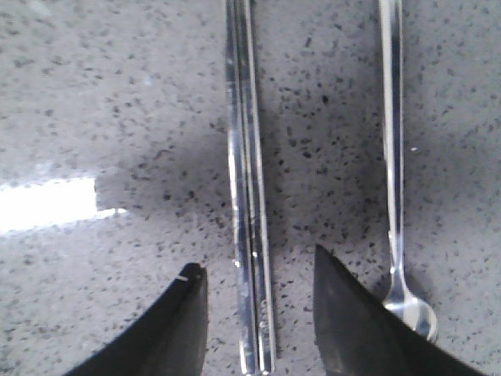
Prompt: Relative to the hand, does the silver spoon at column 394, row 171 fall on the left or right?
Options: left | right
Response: right

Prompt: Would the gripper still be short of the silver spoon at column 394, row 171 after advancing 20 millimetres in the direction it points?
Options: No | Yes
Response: Yes

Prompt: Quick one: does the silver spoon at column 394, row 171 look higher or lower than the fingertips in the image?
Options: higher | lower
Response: higher

